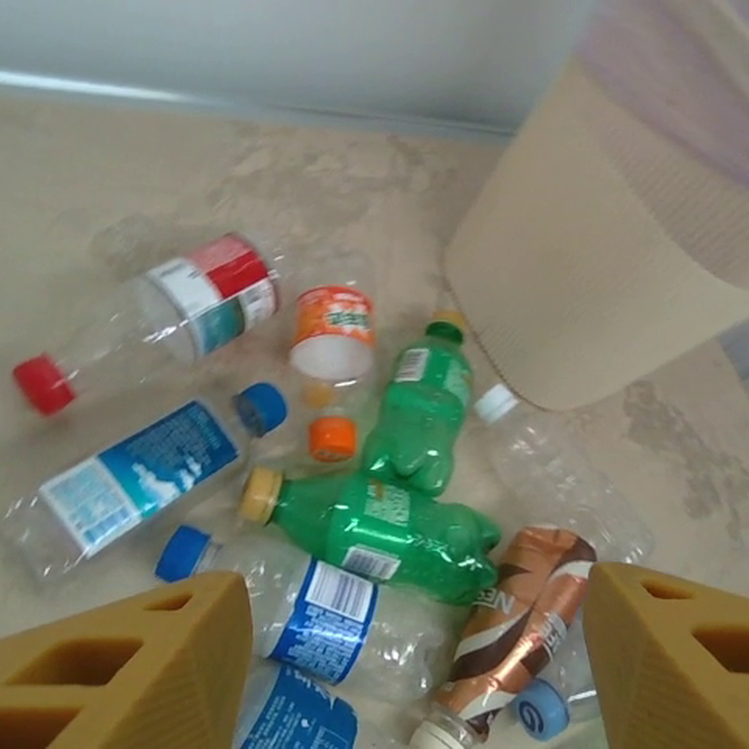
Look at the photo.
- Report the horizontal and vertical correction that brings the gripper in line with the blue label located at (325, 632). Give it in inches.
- Left: 2 inches; down: 7 inches
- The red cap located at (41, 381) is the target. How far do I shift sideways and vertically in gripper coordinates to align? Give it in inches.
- Left: 8 inches; down: 3 inches
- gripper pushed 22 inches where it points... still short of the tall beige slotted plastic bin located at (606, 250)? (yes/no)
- No
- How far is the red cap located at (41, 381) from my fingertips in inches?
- 12 inches
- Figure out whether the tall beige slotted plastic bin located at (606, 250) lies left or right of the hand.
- Right
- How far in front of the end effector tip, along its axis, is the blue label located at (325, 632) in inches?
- 6 inches
